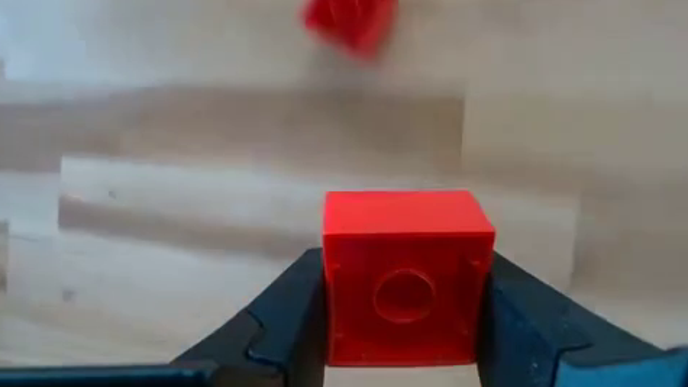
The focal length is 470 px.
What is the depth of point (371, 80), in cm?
22.2
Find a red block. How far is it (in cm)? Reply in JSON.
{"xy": [409, 238], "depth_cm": 8.5}
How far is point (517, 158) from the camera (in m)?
0.20
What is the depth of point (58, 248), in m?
0.28
